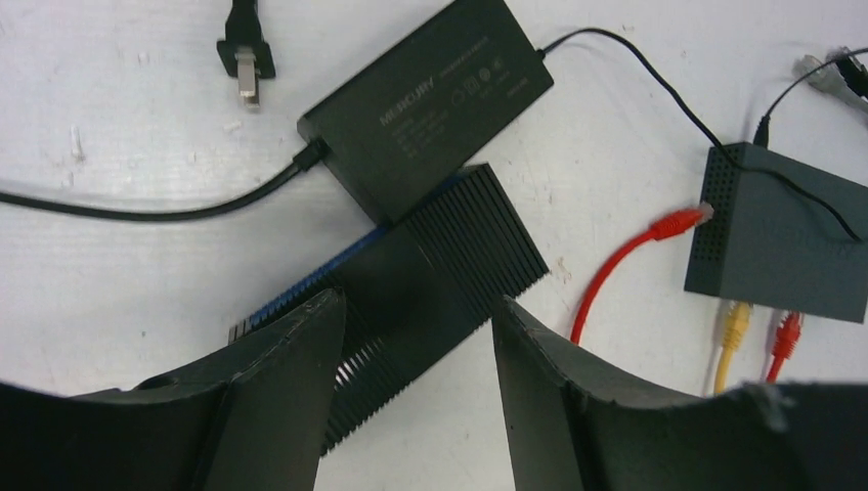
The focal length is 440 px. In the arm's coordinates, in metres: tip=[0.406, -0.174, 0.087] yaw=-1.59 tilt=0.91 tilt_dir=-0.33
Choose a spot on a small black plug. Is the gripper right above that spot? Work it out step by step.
Small black plug: at (243, 50)
Spot straight below the gripper: (378, 285)
Gap right in the image ≈ -0.056 m
Gap up in the image ≈ 0.095 m
Image right, in the arm's axes = (cos(yaw), sin(yaw)) = (cos(-1.59), sin(-1.59)) = (-0.019, -1.000)
Image up, in the arm's axes = (-sin(yaw), cos(yaw)) = (1.000, -0.019)
Move = gap right × image right + gap up × image up = -0.056 × (-0.019, -1.000) + 0.095 × (1.000, -0.019) = (0.096, 0.054) m
New position = tip + move = (0.406, -0.174) + (0.096, 0.054) = (0.502, -0.120) m
Distance to move = √(0.096² + 0.054²) = 0.110 m
Lined up (within 0.02 m)? 0.110 ≥ 0.02, so no
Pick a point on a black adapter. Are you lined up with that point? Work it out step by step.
Black adapter: at (407, 120)
Spot straight below the gripper: (378, 285)
Gap right in the image ≈ 0.009 m
Gap up in the image ≈ 0.070 m
Image right, in the arm's axes = (cos(yaw), sin(yaw)) = (cos(-1.59), sin(-1.59)) = (-0.019, -1.000)
Image up, in the arm's axes = (-sin(yaw), cos(yaw)) = (1.000, -0.019)
Move = gap right × image right + gap up × image up = 0.009 × (-0.019, -1.000) + 0.070 × (1.000, -0.019) = (0.070, -0.010) m
New position = tip + move = (0.406, -0.174) + (0.070, -0.010) = (0.476, -0.184) m
Distance to move = √(0.070² + (-0.010)²) = 0.071 m
Lined up (within 0.02 m)? 0.071 ≥ 0.02, so no
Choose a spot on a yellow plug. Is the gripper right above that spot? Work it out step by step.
Yellow plug: at (736, 324)
Spot straight below the gripper: (378, 285)
Gap right in the image ≈ 0.247 m
Gap up in the image ≈ -0.034 m
Image right, in the arm's axes = (cos(yaw), sin(yaw)) = (cos(-1.59), sin(-1.59)) = (-0.019, -1.000)
Image up, in the arm's axes = (-sin(yaw), cos(yaw)) = (1.000, -0.019)
Move = gap right × image right + gap up × image up = 0.247 × (-0.019, -1.000) + (-0.034) × (1.000, -0.019) = (-0.039, -0.246) m
New position = tip + move = (0.406, -0.174) + (-0.039, -0.246) = (0.367, -0.420) m
Distance to move = √((-0.039)² + (-0.246)²) = 0.249 m
Lined up (within 0.02 m)? 0.249 ≥ 0.02, so no
